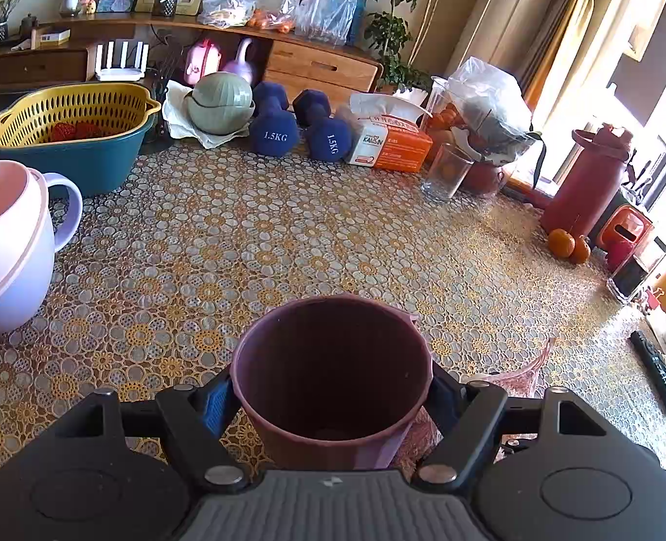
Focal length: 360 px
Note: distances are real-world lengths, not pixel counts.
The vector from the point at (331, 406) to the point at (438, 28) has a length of 198.1 cm.
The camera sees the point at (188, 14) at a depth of 133.3 cm.
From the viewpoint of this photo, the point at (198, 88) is 41.5 cm away.
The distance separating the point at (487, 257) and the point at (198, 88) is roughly 44.7 cm.
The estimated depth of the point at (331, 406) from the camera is 16.8 cm.
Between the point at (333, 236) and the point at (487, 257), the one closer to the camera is the point at (333, 236).
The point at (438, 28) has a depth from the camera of 153.5 cm.
